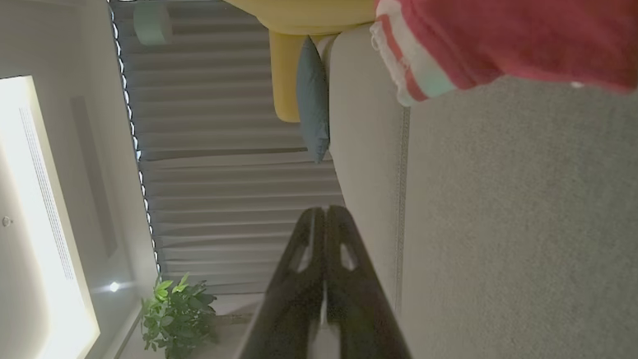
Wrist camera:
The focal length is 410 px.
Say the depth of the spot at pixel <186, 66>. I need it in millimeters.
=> 3729 millimeters
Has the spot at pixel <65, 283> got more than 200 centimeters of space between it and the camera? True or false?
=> true
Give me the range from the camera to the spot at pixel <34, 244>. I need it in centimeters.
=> 280.1 centimeters
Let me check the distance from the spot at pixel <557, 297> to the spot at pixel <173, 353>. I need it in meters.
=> 3.856 meters
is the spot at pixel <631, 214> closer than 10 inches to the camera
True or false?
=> true
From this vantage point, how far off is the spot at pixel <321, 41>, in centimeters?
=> 189.7 centimeters
